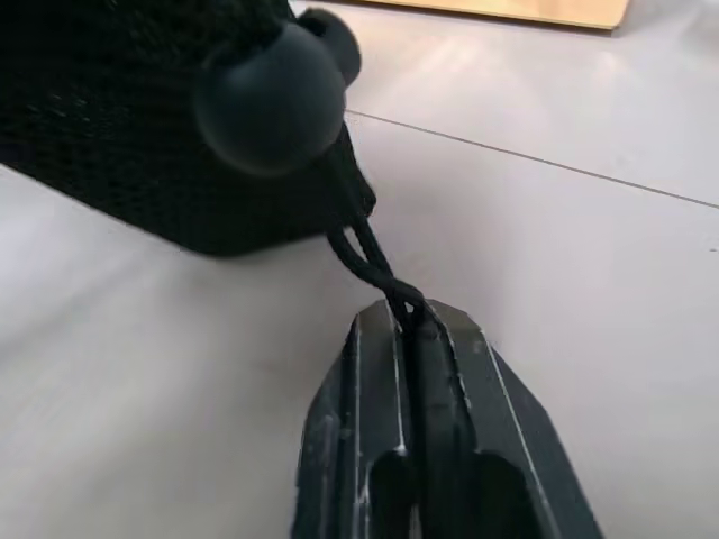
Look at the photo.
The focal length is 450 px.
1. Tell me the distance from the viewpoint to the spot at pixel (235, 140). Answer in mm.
62 mm
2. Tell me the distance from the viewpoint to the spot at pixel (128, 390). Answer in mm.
99 mm
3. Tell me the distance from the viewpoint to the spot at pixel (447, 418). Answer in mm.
62 mm
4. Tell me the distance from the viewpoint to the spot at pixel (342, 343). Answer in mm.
103 mm
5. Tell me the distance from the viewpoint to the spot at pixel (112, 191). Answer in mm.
95 mm
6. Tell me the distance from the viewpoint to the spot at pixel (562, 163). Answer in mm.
159 mm
